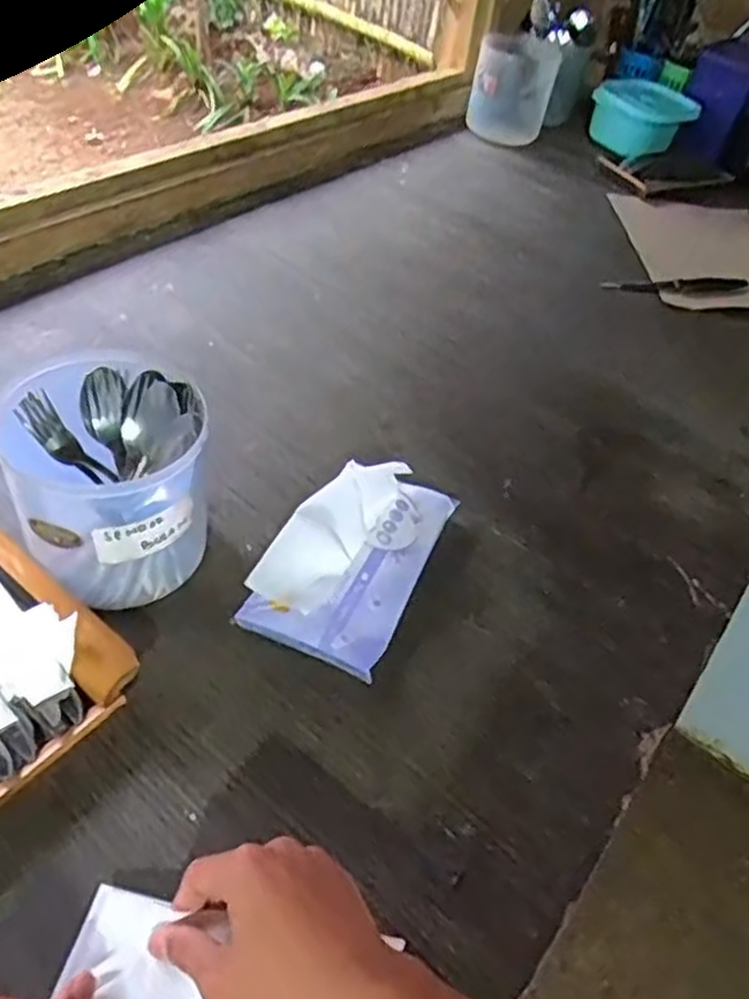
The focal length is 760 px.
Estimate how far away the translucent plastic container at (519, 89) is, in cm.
130.0
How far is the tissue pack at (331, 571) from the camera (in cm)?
60.2
